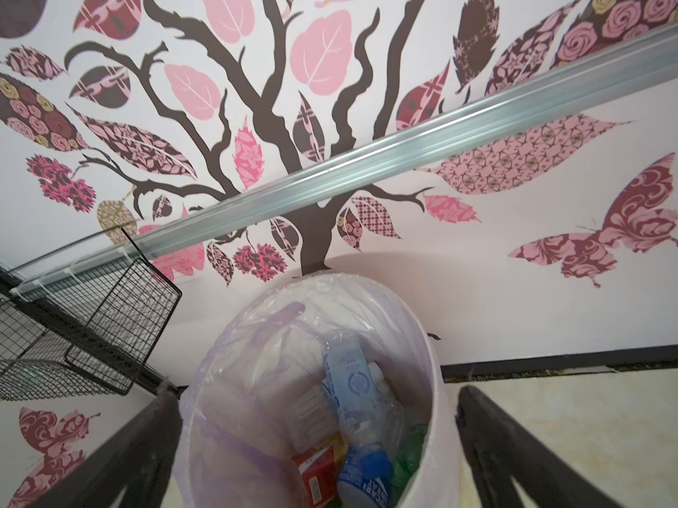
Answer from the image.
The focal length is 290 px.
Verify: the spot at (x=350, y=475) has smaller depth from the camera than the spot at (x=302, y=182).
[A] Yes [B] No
B
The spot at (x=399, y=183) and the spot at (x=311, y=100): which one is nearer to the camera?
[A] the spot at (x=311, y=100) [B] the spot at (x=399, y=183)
A
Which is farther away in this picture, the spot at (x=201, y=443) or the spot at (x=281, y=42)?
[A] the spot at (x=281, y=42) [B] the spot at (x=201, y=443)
B
